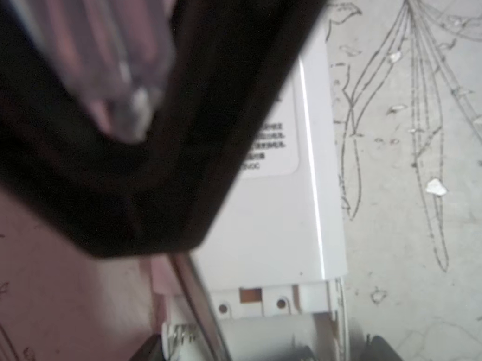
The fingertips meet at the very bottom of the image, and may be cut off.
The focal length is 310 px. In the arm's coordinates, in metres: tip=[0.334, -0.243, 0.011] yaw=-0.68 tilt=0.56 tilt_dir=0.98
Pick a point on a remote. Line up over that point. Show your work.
Remote: at (271, 218)
Where the gripper would land: (262, 357)
Error right in the picture: about 0.003 m
Error up in the picture: about 0.040 m
Picture right, in the arm's axes = (cos(yaw), sin(yaw)) = (cos(-0.68), sin(-0.68)) = (0.778, -0.629)
Picture up, in the arm's axes = (-sin(yaw), cos(yaw)) = (0.629, 0.778)
Move = error right * picture right + error up * picture up = 0.003 * (0.778, -0.629) + 0.040 * (0.629, 0.778) = (0.027, 0.029) m
Goal = tip + move = (0.334, -0.243) + (0.027, 0.029) = (0.361, -0.214) m
Distance to move = sqrt(0.027^2 + 0.029^2) = 0.040 m
Lined up already (within 0.02 m)? 0.040 >= 0.02, so no
